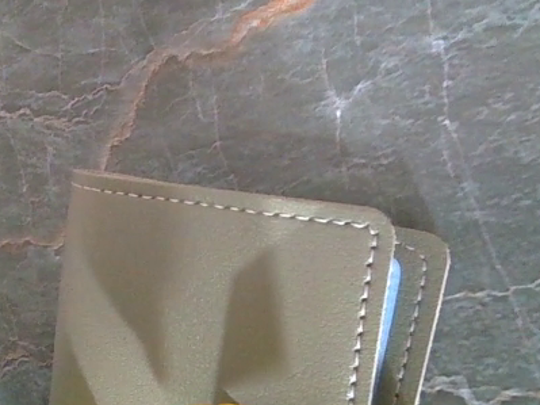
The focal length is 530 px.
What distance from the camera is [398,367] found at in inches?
3.69

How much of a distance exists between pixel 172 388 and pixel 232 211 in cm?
3.6

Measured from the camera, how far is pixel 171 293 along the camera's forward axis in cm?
10.0

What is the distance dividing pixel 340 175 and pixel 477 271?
31mm

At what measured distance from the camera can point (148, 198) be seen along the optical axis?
10.2 centimetres

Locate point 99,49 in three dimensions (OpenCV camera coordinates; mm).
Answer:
(-44, -39, 134)

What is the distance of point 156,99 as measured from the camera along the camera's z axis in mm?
126

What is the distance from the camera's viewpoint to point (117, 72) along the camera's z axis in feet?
0.430

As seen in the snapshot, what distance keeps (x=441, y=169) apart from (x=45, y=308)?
0.105m

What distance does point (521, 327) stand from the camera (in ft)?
0.314

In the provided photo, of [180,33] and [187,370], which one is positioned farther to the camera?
[180,33]

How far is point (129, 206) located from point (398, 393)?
61mm

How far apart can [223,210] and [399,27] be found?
0.161 feet

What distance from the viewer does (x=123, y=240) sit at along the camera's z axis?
0.104 m

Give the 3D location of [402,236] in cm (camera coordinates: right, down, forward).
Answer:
(2.4, 0.6, 9.9)

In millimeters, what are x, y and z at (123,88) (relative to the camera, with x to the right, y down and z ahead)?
(-36, -28, 130)

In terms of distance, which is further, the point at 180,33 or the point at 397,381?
the point at 180,33

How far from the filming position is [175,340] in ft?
0.324

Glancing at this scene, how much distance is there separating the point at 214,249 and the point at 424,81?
5.1 centimetres

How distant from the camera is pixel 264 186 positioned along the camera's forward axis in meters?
0.115
